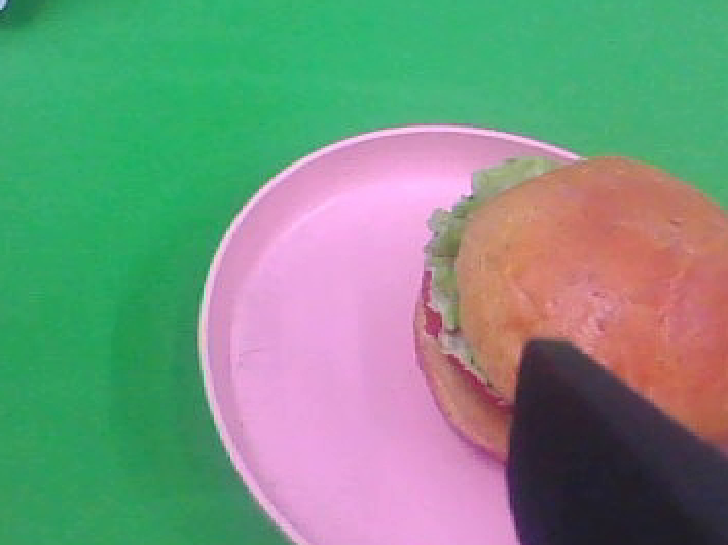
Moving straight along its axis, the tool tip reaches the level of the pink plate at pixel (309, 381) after 22.7 centimeters.
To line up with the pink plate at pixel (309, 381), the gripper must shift right.
